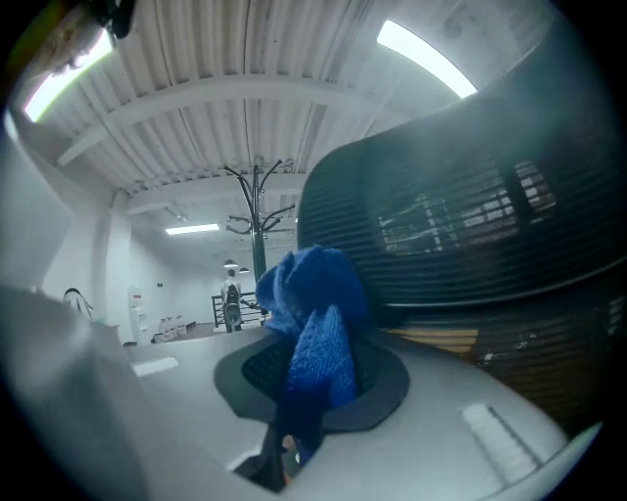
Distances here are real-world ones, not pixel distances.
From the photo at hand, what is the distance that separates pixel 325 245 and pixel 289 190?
8.547 ft

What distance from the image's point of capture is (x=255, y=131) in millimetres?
1507

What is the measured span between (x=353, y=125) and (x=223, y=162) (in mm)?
1960

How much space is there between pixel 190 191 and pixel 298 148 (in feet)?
6.32

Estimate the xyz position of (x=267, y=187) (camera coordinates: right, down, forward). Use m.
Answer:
(-0.806, -1.035, 2.334)

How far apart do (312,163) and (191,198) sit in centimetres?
213.1

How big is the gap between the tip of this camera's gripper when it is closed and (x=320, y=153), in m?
2.53

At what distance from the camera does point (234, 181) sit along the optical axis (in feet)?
7.17

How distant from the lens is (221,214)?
3.33 m

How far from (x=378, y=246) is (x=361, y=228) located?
0.051ft

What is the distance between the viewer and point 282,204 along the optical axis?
3.49 meters

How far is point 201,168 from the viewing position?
71.58 inches

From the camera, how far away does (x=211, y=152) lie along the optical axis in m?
1.60

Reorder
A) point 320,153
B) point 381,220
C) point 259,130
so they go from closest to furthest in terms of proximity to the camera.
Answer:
point 381,220
point 259,130
point 320,153

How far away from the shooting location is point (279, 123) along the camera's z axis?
1477mm

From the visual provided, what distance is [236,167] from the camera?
6.692 ft

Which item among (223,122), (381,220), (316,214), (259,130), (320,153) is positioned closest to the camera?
(381,220)

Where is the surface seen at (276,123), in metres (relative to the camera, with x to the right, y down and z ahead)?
(-0.478, -1.541, 1.472)

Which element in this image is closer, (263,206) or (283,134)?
(283,134)

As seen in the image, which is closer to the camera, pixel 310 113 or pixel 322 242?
pixel 322 242

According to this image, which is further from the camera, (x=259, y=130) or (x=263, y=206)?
(x=263, y=206)

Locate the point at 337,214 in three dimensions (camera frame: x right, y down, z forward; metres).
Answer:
(0.015, -0.022, 0.096)

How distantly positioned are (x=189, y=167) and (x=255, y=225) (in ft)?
7.57

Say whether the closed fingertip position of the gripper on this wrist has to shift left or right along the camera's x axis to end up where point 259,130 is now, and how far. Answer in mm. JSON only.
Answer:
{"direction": "left", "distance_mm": 706}

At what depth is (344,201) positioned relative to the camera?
0.09 m

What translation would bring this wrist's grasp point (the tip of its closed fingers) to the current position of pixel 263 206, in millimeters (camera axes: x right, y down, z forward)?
(-1271, -1062, 3307)

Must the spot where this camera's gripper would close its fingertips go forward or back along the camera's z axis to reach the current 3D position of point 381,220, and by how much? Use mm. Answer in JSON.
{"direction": "back", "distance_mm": 23}
